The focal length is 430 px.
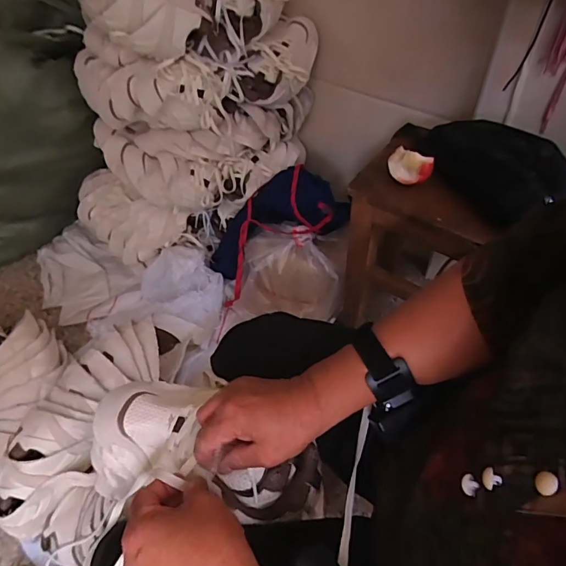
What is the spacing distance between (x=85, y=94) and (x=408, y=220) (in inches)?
29.60

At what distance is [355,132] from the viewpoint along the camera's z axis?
105.6cm

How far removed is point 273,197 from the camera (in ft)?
2.908

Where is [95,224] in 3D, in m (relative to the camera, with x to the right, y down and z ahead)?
(-0.452, -0.142, 1.034)

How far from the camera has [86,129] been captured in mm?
977

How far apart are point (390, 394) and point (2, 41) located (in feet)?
3.064

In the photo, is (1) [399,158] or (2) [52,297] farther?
(2) [52,297]

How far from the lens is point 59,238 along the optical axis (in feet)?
4.017

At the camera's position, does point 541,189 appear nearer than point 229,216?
Yes

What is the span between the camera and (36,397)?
81.0 cm

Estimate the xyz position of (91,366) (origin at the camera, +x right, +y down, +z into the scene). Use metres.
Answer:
(-0.343, 0.150, 0.776)

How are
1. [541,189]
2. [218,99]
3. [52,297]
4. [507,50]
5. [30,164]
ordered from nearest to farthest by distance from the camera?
[541,189]
[507,50]
[218,99]
[30,164]
[52,297]

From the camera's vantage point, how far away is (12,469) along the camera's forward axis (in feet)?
2.171

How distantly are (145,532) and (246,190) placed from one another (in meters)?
0.765

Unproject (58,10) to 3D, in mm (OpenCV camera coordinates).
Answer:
(-537, -654, 1014)

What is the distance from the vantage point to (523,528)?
8.05 inches

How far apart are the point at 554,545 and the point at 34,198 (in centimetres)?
120.3

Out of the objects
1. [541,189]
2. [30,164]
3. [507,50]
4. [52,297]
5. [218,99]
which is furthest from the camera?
[52,297]

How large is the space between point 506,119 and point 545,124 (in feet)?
0.184

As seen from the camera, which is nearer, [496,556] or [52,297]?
[496,556]

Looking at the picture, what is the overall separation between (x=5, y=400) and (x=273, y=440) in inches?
27.04

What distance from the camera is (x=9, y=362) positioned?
2.719 ft

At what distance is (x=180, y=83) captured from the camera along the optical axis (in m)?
0.793
